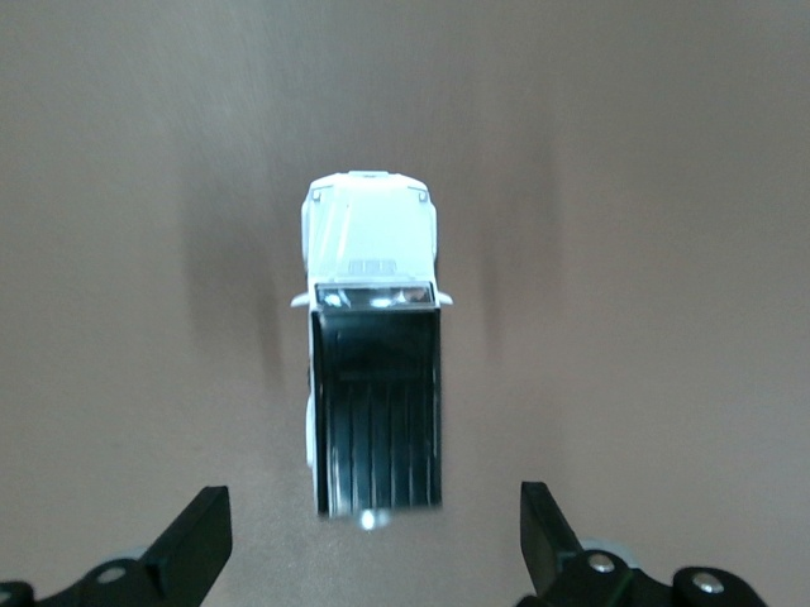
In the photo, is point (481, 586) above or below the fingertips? Below.
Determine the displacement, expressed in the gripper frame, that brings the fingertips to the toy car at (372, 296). 1mm left, 67mm up and 7mm back.
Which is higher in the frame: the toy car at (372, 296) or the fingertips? The toy car at (372, 296).
